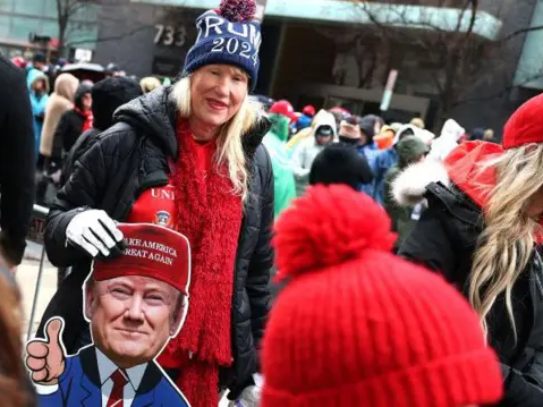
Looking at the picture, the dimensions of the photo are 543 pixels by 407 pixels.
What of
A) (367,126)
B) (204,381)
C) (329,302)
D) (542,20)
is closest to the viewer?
(329,302)

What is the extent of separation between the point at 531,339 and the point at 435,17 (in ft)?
58.0

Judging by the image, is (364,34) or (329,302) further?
(364,34)

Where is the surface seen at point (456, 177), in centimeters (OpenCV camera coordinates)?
(68, -10, 214)

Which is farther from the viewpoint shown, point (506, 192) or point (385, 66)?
point (385, 66)

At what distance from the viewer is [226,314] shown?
193 cm

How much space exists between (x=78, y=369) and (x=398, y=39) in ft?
62.3

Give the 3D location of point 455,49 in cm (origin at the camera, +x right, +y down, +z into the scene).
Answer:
(540, -453, 1718)

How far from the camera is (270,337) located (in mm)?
1152

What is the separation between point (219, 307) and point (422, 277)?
970 millimetres

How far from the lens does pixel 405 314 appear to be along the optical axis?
1.01 meters

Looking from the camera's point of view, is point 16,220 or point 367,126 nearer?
point 16,220

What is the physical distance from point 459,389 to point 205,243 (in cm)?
103

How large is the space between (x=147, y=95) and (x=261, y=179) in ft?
1.64

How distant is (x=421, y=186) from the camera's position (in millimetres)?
2237

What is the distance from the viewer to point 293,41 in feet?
76.4

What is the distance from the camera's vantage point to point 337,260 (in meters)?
1.10

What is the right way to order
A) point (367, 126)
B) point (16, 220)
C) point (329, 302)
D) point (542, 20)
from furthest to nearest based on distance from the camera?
point (542, 20)
point (367, 126)
point (16, 220)
point (329, 302)

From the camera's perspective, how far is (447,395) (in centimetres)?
99

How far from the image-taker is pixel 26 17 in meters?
25.5

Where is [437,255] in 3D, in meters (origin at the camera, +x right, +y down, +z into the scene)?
(0.58, 0.18, 2.03)

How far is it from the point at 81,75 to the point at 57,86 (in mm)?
3267

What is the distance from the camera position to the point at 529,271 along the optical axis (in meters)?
2.01
